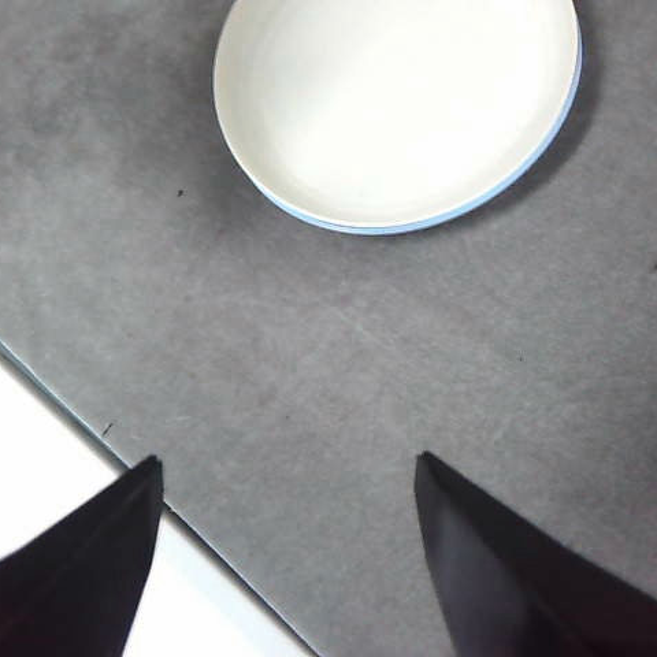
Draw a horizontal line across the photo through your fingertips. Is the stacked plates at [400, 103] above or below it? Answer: above
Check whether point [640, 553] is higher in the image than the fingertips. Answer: nope
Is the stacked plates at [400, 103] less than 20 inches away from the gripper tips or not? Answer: yep
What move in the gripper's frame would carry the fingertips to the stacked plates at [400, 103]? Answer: right: 2.6 inches, up: 2.5 inches, forward: 11.2 inches
